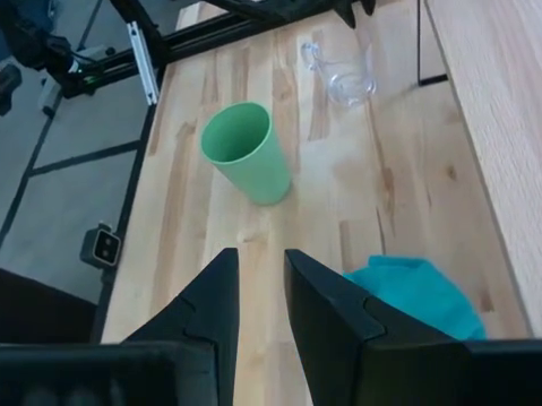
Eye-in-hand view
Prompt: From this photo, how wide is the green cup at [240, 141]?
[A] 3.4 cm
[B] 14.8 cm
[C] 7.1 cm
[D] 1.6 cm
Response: C

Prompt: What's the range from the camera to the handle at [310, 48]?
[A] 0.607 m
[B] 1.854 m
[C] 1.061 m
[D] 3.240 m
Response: A

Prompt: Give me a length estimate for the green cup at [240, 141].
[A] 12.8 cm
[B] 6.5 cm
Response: A

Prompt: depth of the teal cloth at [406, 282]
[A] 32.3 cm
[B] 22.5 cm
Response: A

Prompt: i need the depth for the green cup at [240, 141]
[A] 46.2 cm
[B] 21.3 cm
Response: A

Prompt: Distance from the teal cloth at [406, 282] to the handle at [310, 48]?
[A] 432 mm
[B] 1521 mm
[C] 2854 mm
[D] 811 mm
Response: A

